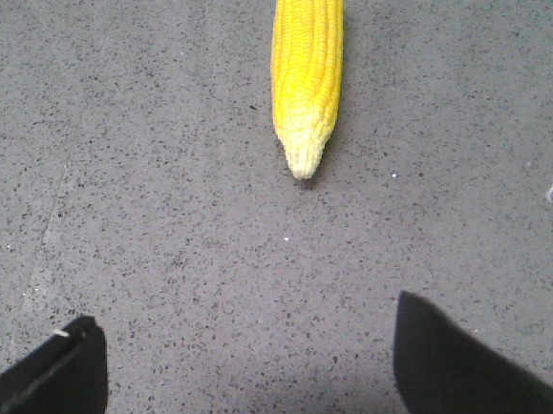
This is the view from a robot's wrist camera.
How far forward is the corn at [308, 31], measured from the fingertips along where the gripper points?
Still 0.252 m.
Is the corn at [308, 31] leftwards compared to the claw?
no
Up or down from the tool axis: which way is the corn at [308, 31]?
It's up.
